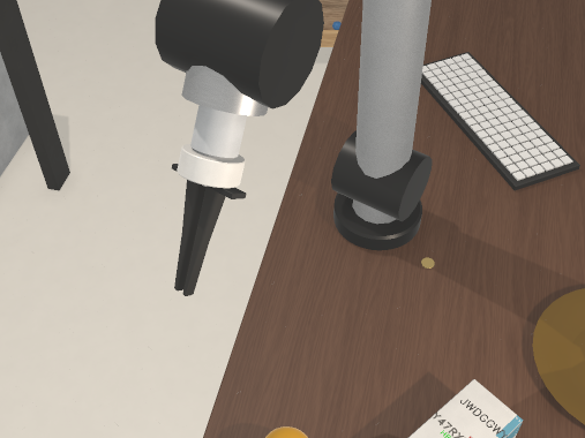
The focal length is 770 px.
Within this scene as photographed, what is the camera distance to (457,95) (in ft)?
4.882

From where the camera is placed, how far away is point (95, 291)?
90.97 inches

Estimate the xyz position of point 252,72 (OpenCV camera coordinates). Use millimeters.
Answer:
(-35, -129, 672)

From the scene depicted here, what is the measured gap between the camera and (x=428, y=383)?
3.613 ft

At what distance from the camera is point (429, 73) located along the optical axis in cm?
153.3

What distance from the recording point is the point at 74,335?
2205 mm

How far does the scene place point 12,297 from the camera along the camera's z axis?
2294 millimetres

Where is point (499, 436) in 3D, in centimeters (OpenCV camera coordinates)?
(25.5, 26.9, 97.9)

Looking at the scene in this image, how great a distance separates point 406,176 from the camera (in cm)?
115.7

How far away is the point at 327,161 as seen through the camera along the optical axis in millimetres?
1395

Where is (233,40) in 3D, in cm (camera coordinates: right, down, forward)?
(-5.1, -15.6, 67.0)

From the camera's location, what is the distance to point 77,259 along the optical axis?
2390 mm
